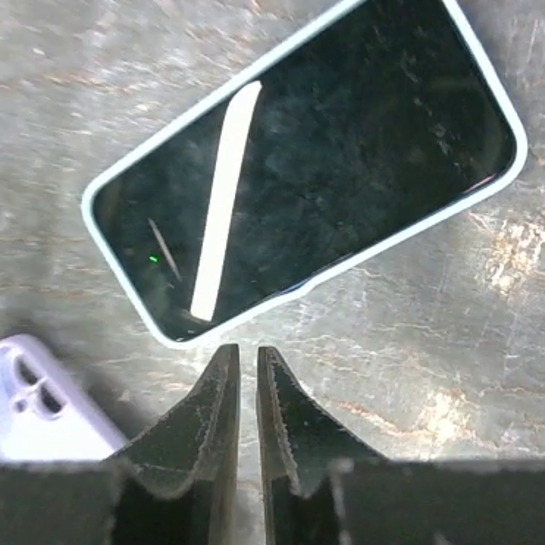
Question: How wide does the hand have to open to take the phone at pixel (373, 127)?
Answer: 3.0 in.

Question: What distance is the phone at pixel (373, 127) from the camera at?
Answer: 7.3 in.

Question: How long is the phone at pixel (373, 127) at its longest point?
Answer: 5.9 in.

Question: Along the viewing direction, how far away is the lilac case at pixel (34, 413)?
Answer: 10.7 in.

